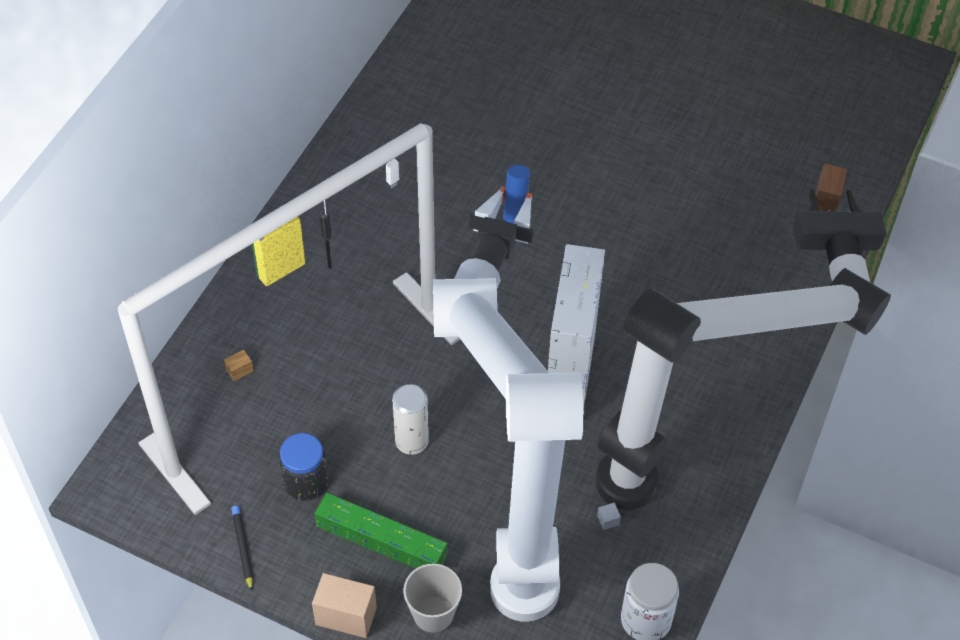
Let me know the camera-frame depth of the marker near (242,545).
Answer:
Around 2.54 metres.
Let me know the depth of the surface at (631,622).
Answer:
Around 2.44 metres.
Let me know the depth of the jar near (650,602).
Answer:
Around 2.38 metres.
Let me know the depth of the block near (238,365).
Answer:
Around 2.71 metres.
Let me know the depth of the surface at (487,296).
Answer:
Around 2.25 metres.
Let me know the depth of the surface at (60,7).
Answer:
Around 4.23 metres.
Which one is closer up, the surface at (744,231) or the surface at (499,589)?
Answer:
The surface at (499,589).
